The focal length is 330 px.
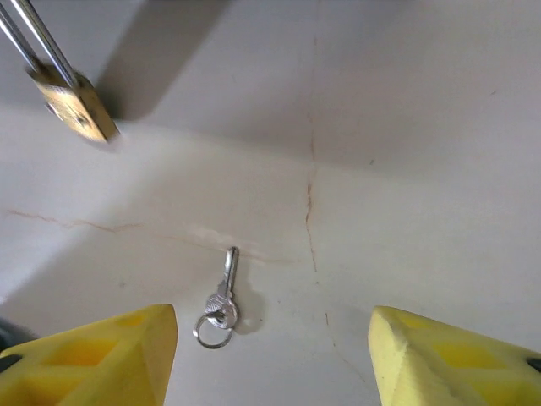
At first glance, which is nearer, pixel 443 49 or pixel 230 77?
pixel 443 49

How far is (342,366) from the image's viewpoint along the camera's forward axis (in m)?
0.122

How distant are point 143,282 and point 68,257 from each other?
48 mm

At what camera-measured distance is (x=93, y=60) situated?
0.480ft

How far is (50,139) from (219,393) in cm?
14.5

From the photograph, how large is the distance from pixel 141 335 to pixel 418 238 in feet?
0.279

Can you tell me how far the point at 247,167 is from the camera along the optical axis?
0.412 feet

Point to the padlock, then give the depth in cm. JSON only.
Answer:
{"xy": [77, 105], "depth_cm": 12.5}

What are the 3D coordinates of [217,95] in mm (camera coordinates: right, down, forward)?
(-19, -41, 126)

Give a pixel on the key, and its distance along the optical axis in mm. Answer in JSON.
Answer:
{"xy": [221, 292], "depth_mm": 136}

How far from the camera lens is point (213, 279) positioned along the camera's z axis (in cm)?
13.8

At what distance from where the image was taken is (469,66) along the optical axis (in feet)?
0.312

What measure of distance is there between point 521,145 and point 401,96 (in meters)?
0.036

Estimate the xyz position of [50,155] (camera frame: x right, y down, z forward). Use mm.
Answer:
(-109, -24, 164)

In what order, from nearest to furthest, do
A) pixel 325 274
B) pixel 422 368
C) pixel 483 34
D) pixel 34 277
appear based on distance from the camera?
pixel 422 368, pixel 483 34, pixel 325 274, pixel 34 277

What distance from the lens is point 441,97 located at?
99 mm

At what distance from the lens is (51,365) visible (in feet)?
0.206

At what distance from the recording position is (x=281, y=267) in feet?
0.412
